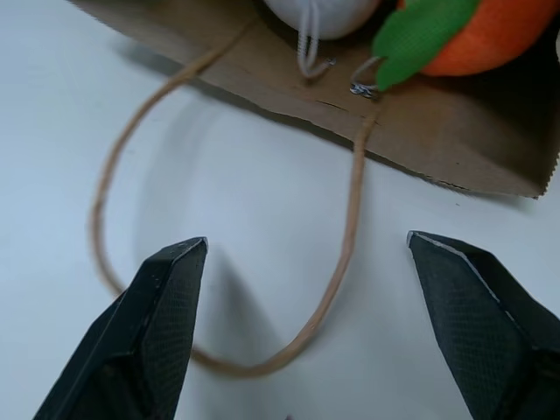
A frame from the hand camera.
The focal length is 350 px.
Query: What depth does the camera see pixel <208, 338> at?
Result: ~0.103 m
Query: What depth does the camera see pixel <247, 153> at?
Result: ~0.136 m
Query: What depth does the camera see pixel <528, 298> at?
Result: ~0.064 m
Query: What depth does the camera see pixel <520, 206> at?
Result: ~0.126 m
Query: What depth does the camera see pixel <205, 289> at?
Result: ~0.111 m
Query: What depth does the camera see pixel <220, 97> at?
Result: ~0.150 m
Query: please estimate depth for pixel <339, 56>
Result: ~0.142 m
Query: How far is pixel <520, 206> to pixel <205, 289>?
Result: ~0.117 m
